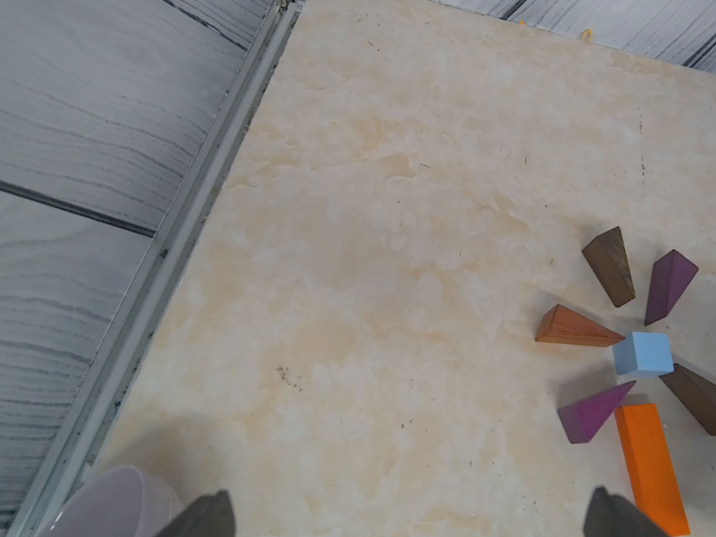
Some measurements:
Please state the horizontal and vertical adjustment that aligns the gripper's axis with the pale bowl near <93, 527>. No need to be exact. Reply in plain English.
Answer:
To aim the arm at the pale bowl near <93, 527>, jog it 0.20 m to the left and 0.16 m down.
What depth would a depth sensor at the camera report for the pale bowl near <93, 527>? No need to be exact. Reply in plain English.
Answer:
The z-distance from the camera to the pale bowl near <93, 527> is 0.26 m.
